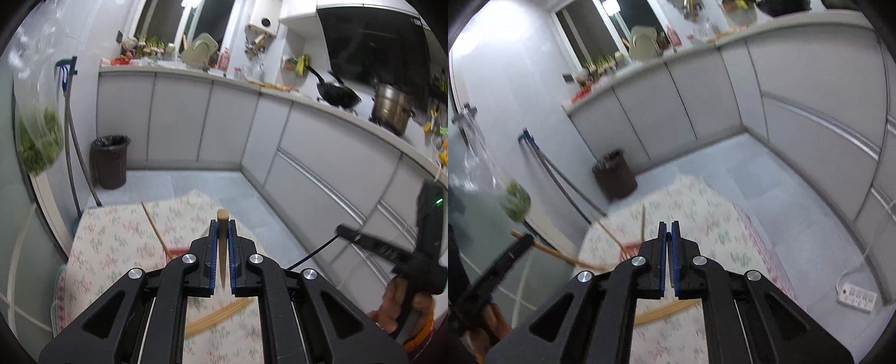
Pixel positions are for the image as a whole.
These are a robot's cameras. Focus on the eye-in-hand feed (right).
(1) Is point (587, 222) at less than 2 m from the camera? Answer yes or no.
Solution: Yes.
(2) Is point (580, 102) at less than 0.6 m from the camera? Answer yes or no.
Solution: No.
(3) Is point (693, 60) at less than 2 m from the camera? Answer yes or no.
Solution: Yes.
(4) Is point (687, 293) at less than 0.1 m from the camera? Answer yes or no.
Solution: Yes.
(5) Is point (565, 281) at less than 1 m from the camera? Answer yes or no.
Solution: Yes.
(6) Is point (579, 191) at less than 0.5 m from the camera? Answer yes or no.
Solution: No.
